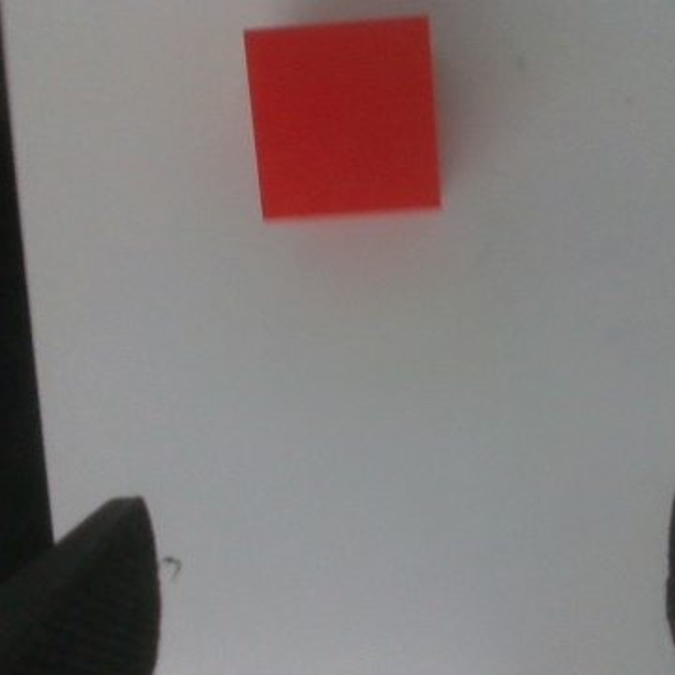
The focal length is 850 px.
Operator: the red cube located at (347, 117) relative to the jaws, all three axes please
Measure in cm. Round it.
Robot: left 2, up 4 and forward 13
